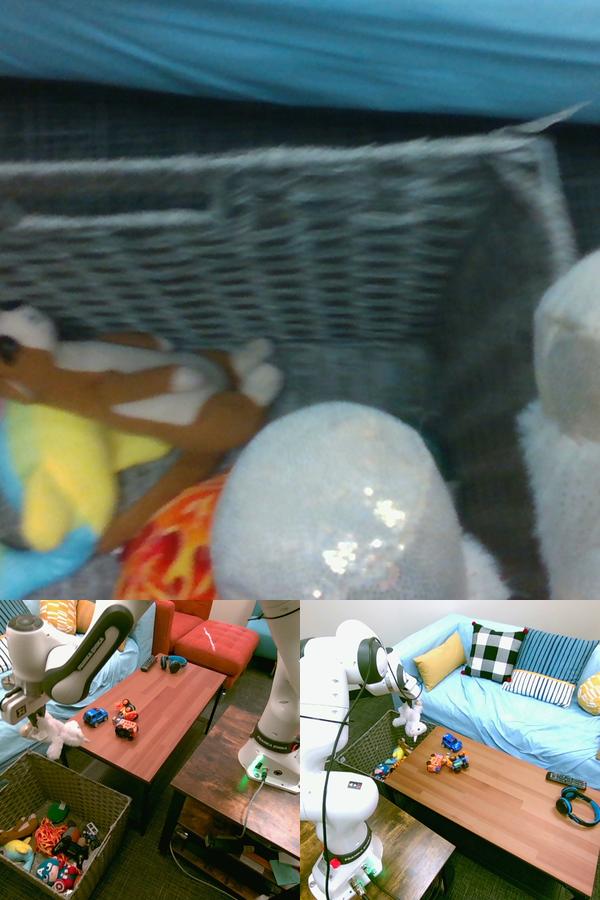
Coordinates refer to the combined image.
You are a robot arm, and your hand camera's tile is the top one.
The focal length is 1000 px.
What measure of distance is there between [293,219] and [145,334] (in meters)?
0.245

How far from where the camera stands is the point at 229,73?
0.563 m

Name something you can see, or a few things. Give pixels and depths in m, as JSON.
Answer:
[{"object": "brown plush", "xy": [124, 379], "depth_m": 0.626}]

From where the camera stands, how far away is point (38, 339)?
597 mm

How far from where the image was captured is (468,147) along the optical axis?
38.8 cm

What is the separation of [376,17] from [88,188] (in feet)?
0.575

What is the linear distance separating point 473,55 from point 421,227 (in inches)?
4.44

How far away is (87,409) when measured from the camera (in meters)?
0.622

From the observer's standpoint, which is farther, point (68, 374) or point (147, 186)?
point (68, 374)

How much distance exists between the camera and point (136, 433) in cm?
63.6

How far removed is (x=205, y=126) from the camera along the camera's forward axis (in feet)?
2.178

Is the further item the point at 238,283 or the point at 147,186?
the point at 238,283

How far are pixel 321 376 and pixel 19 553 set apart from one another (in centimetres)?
22.2

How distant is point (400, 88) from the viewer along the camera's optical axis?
561mm

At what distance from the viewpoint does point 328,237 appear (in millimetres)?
476

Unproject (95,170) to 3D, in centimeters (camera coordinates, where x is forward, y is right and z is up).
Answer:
(39.4, -8.0, 5.1)

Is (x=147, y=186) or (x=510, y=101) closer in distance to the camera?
(x=147, y=186)

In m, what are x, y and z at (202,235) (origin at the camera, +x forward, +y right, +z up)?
(0.468, -0.046, 0.030)
